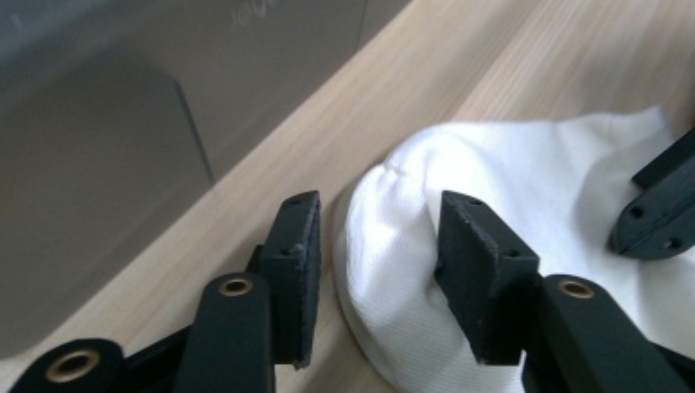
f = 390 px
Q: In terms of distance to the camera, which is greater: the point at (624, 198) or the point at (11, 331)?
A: the point at (624, 198)
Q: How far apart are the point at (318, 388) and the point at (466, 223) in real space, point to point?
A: around 6.1 cm
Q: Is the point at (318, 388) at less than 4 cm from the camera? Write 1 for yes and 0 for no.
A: 0
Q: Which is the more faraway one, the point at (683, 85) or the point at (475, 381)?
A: the point at (683, 85)
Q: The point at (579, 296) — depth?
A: around 6.1 cm
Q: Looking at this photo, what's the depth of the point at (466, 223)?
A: around 8.0 cm
